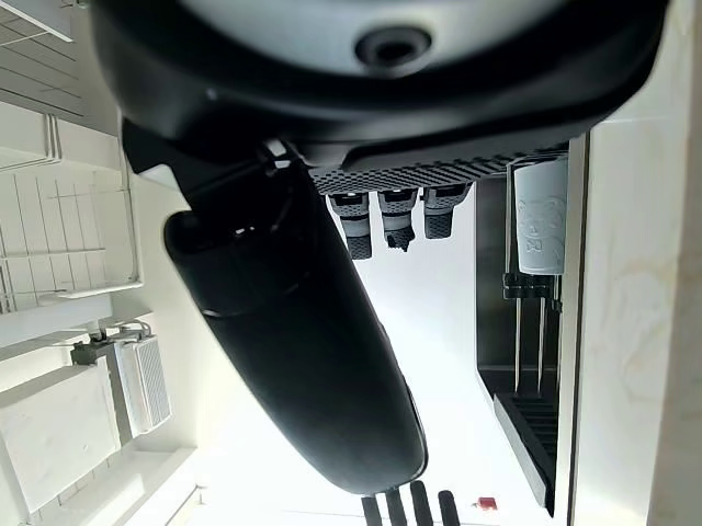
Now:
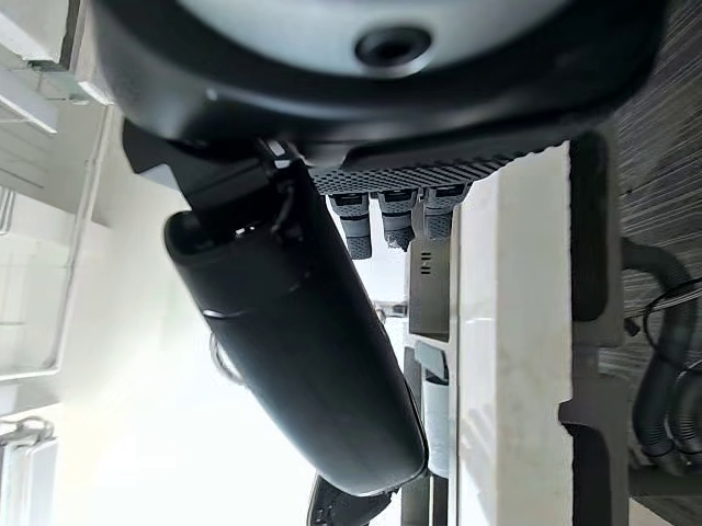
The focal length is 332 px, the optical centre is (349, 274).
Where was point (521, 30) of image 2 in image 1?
on the gripper
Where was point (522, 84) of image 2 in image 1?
on the gripper
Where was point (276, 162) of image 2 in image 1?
on the gripper
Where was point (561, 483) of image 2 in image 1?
out of view
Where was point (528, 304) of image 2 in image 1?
out of view
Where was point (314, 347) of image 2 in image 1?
on the gripper
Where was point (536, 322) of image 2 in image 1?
out of view
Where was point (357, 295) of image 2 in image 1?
on the gripper
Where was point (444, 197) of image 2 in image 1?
on the gripper
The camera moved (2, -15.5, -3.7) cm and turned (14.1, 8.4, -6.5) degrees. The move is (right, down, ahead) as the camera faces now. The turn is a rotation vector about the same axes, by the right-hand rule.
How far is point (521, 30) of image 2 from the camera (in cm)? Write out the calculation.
In image 1: it moves with the camera, so can't triangulate
Depth by eye ≈ 4.3 cm
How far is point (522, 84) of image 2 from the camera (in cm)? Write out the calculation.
In image 1: it moves with the camera, so can't triangulate
Depth by eye ≈ 4.8 cm
